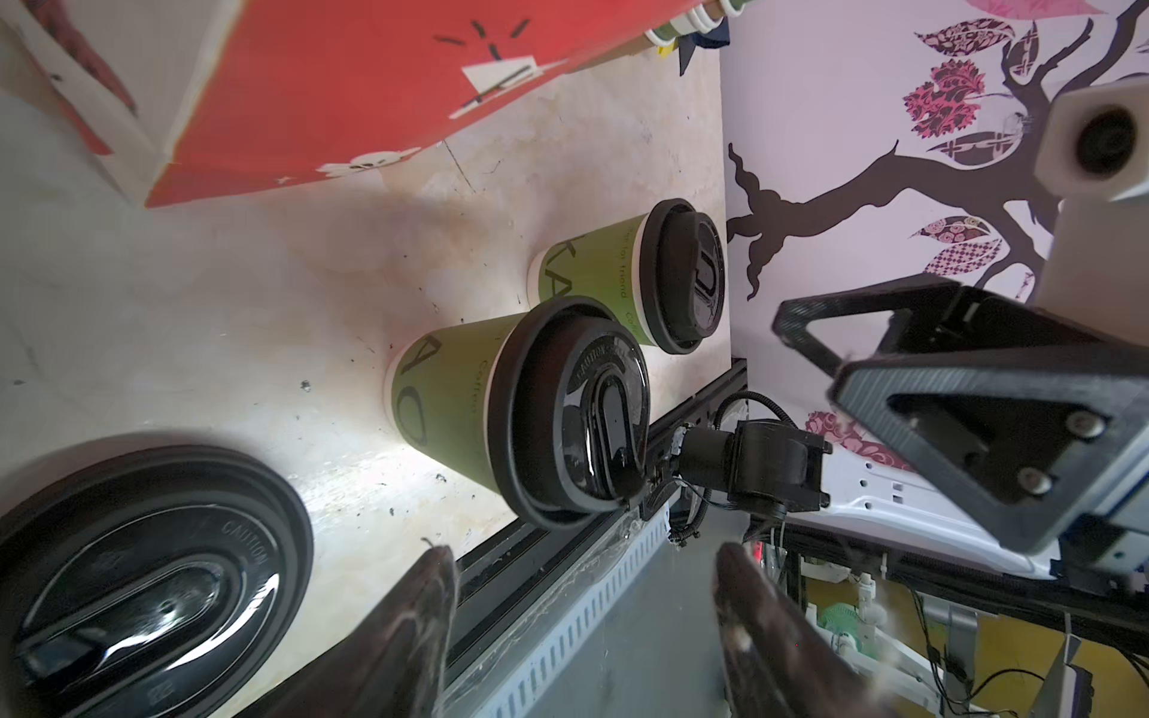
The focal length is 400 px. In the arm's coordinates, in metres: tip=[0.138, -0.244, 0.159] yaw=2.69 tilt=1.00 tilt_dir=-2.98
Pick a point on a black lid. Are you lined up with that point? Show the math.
Black lid: at (680, 255)
Going straight down, the gripper lands at: (319, 470)
Error right in the image ≈ 0.127 m
Error up in the image ≈ 0.100 m
Image right, in the arm's axes = (cos(yaw), sin(yaw)) = (cos(2.69), sin(2.69)) = (-0.900, 0.436)
Image up, in the arm's axes = (-sin(yaw), cos(yaw)) = (-0.436, -0.900)
Move = error right × image right + error up × image up = 0.127 × (-0.900, 0.436) + 0.100 × (-0.436, -0.900) = (-0.158, -0.035) m
Target = tip + move = (0.138, -0.244) + (-0.158, -0.035) = (-0.020, -0.279) m
Length of the move = √((-0.158)² + (-0.035)²) = 0.162 m
Lined up (within 0.02 m)? 0.162 ≥ 0.02, so no
